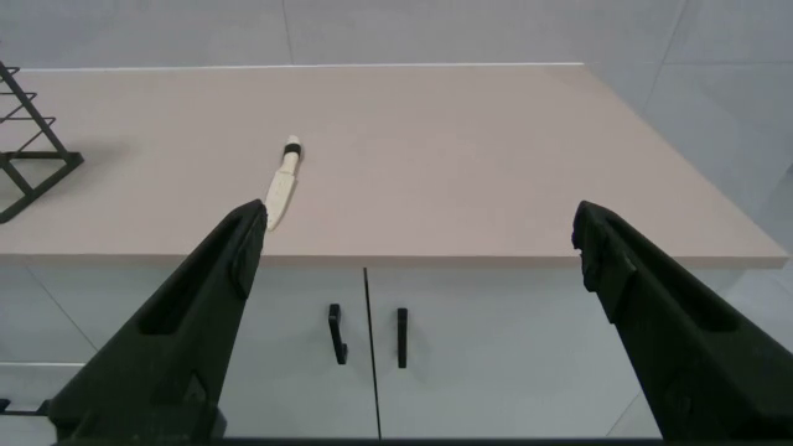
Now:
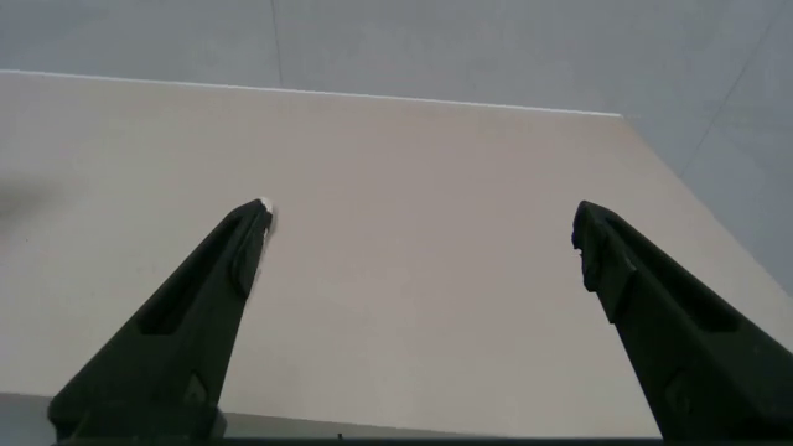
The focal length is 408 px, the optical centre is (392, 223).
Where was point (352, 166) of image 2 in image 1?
[359, 108]
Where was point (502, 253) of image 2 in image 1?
[479, 152]
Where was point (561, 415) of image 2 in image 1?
[524, 235]
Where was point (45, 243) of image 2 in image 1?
[135, 169]
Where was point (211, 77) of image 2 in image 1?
[233, 64]
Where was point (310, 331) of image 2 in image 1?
[340, 202]
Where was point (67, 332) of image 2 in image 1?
[167, 214]
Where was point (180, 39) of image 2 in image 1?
[206, 33]
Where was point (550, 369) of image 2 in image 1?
[515, 212]
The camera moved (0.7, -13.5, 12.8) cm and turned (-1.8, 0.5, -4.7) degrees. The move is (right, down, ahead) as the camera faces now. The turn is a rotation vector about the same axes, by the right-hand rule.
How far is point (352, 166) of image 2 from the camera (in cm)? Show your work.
Same point in image 1: (359, 108)
Lens distortion: small
With the camera's turn undone = (359, 108) rotated by (1.8, -0.5, 4.7) degrees = (365, 91)
Disparity in y = 91 - 166 = -75 px
Pixels from centre = 91 - 223 = -132 px
Depth = (focal length * move down - pixels from centre * move ahead) / disparity = (408 * (-13.5) - (-132) * 12.8) / (-75) = (-5508 - (-1689.6)) / (-75) = -3818.4 / (-75) = 50.9 cm
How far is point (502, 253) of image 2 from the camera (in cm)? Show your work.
Same point in image 1: (479, 152)
Lens distortion: small
With the camera's turn undone = (479, 152) rotated by (1.8, -0.5, 4.7) degrees = (482, 146)
Disparity in y = 146 - 253 = -107 px
Pixels from centre = 146 - 223 = -77 px
Depth = (focal length * move down - pixels from centre * move ahead) / disparity = (408 * (-13.5) - (-77) * 12.8) / (-107) = (-5508 - (-985.6)) / (-107) = -4522.4 / (-107) = 42.3 cm
